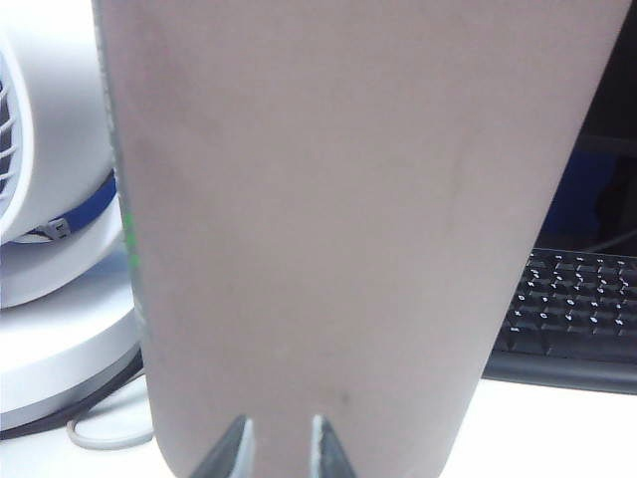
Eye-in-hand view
* **the surface at column 121, row 164 camera range:** 14.0 centimeters
* **the surface at column 432, row 401 z distance from camera:** 16.2 centimeters
* **depth to the surface at column 82, row 65:** 24.9 centimeters
